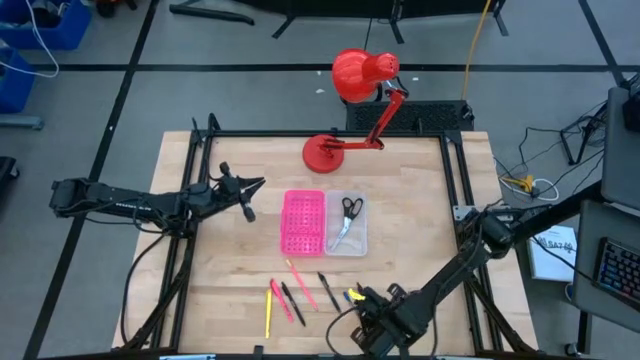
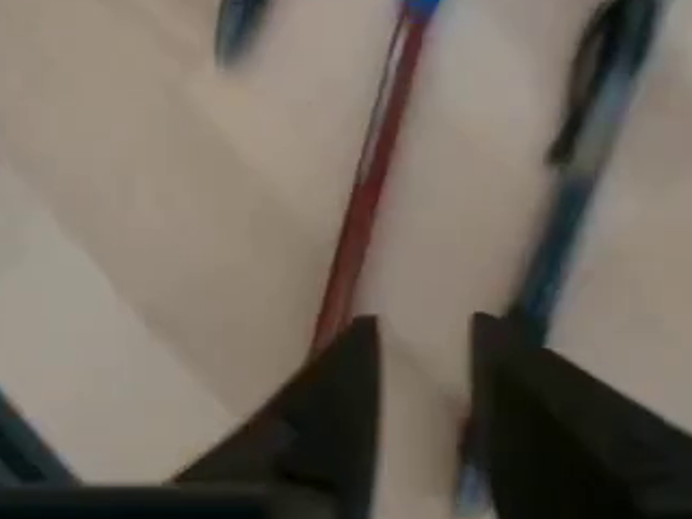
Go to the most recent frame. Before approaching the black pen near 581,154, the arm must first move 39 mm to the right and 15 mm up.
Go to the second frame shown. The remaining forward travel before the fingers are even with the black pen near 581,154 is 56 mm.
